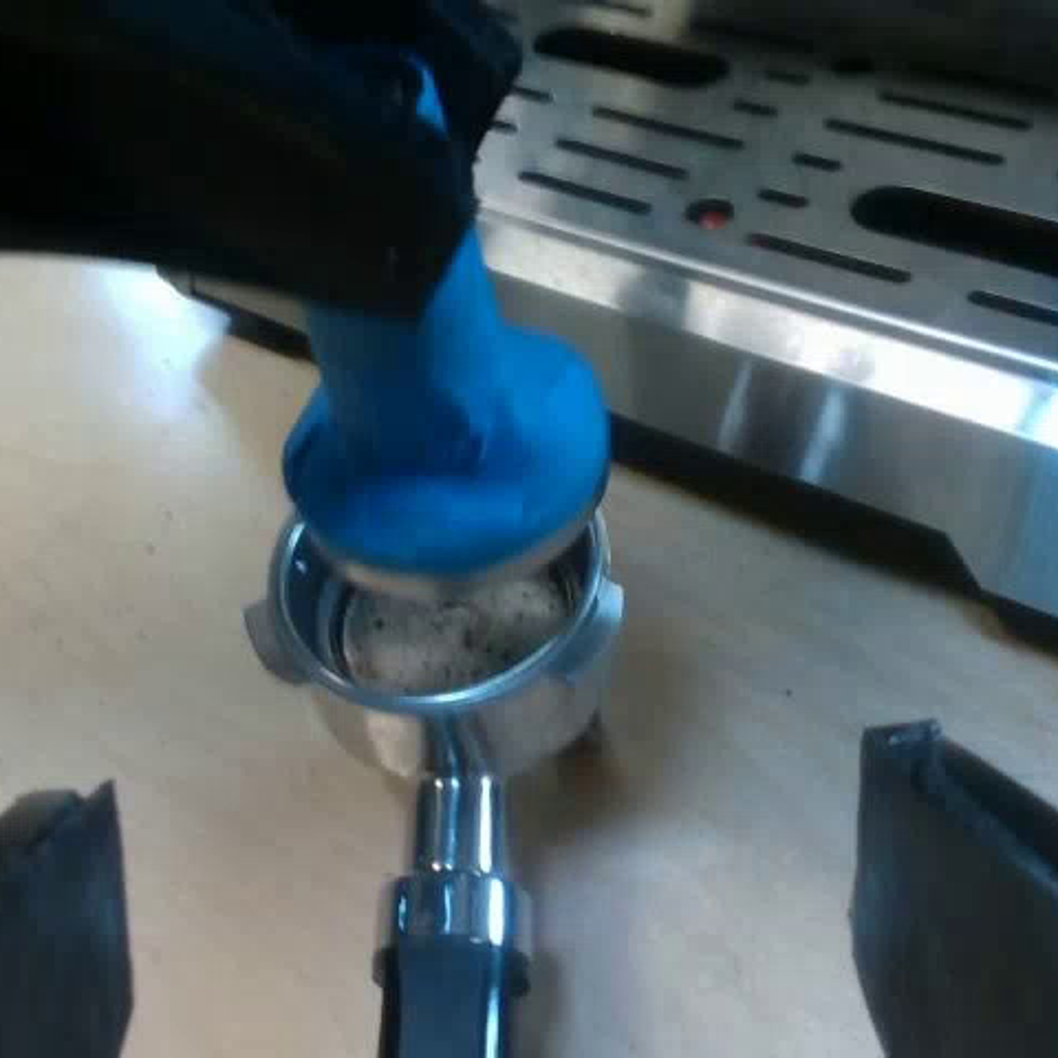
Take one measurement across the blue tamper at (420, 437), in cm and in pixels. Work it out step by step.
True size ≈ 4.9 cm
Edges: (294, 501), (582, 357)
Size in the image = √((582 - 294)² + (501 - 357)²) = 322 px
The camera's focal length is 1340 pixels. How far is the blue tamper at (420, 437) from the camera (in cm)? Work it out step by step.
Distance = focal length × true size / size in the image = 1340 × 4.9 / 322 = 20.4 cm
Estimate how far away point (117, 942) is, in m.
0.109
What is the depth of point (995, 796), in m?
0.095
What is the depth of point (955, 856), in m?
0.095
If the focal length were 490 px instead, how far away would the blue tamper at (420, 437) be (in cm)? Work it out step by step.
Distance = focal length × true size / size in the image = 490 × 4.9 / 322 = 7.5 cm
